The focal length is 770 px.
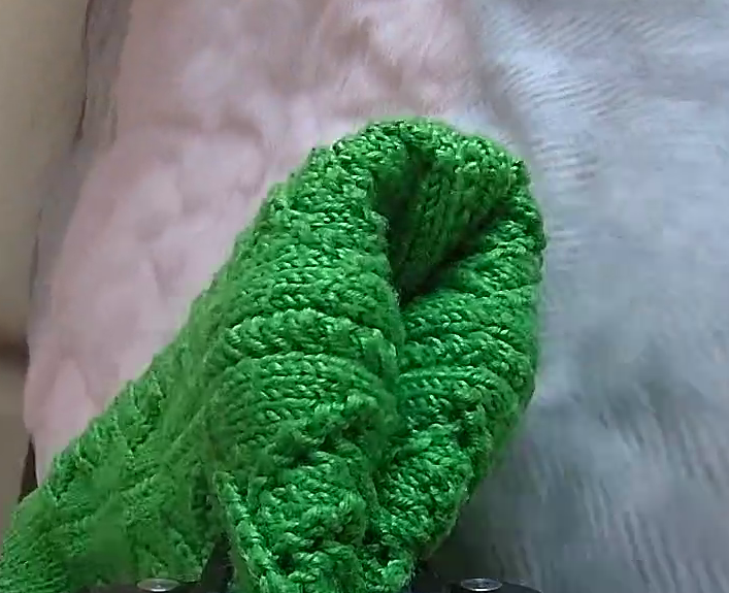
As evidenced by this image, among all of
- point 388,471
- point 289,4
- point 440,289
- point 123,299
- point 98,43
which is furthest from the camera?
point 98,43

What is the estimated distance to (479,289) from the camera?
134 millimetres

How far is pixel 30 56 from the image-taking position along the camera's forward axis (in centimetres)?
134.8

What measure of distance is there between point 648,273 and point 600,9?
0.09 meters

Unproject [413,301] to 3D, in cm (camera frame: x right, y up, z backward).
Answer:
(0.9, -0.1, -13.7)

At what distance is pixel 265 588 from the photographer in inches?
3.78

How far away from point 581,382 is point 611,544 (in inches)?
1.49

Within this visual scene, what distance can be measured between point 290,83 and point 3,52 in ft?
3.86

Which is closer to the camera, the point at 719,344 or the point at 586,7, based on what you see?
the point at 719,344

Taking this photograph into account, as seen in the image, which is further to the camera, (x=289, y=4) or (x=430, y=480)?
(x=289, y=4)

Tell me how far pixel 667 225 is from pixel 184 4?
2.367 feet

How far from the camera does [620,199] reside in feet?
0.58

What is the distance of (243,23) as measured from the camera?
542mm

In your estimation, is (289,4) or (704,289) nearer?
(704,289)

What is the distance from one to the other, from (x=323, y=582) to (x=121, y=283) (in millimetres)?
620

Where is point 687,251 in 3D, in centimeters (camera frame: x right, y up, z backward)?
(7.0, 1.1, -15.6)

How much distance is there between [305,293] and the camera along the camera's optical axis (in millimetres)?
117

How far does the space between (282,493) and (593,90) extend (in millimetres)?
147

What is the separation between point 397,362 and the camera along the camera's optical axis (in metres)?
0.12

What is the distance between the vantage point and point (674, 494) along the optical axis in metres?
0.14

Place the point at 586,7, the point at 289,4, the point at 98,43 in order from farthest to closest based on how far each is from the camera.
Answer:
the point at 98,43 > the point at 289,4 > the point at 586,7

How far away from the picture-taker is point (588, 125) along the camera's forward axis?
195mm

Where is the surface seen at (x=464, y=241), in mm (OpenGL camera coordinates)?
(18, 10, -138)
